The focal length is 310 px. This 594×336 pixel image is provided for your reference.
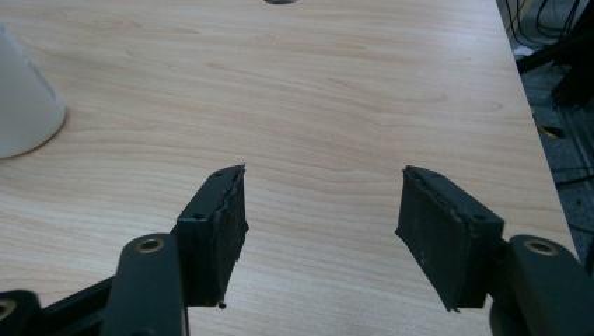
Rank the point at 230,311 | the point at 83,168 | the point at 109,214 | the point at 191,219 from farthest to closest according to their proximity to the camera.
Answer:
the point at 83,168, the point at 109,214, the point at 230,311, the point at 191,219

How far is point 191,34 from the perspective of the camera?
0.32 meters

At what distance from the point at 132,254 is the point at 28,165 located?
8.57 inches

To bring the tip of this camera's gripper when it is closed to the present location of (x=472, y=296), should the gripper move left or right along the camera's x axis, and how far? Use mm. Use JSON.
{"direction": "right", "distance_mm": 34}

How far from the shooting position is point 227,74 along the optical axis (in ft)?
0.91

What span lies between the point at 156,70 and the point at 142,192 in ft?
0.45

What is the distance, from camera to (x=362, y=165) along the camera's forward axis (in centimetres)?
21.2

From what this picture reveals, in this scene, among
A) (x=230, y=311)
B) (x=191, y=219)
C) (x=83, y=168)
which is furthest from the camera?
(x=83, y=168)

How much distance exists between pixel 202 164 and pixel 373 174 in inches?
4.66

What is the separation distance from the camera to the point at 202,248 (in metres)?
0.07

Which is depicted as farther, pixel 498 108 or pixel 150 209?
pixel 498 108

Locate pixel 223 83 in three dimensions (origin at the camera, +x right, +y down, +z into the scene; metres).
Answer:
(-0.065, -0.075, 0.269)

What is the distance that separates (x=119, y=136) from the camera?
0.23 metres

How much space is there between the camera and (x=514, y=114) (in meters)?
0.24

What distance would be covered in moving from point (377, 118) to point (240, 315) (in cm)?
17.0

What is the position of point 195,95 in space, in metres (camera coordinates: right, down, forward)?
(-0.086, -0.061, 0.259)

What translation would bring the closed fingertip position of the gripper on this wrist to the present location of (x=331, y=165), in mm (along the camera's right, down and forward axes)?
(15, -8, 99)

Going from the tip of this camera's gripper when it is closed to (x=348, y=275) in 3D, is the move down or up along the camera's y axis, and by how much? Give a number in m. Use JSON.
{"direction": "down", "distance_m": 0.052}

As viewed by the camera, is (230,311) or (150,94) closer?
(230,311)

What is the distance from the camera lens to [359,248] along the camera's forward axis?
0.577ft

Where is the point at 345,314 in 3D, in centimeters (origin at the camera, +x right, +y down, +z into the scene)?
(2.5, 7.5, 15.4)

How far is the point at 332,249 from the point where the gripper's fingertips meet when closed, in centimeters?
7.6

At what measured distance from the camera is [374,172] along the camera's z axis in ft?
0.68

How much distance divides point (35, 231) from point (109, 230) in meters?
0.05

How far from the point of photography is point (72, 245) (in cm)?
17.8

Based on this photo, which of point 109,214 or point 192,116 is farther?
point 192,116
